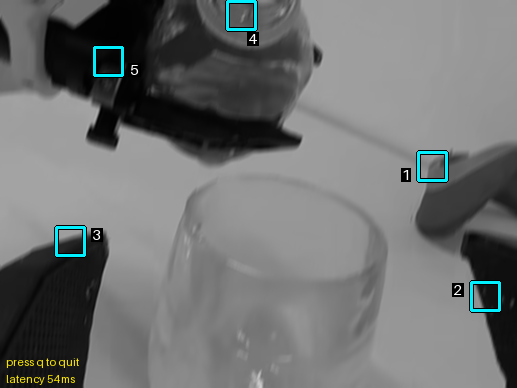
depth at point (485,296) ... 9.6 centimetres
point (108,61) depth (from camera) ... 20.5 centimetres
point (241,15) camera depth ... 17.0 centimetres
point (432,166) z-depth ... 54.2 centimetres
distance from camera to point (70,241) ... 9.0 centimetres
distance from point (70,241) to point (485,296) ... 7.4 centimetres
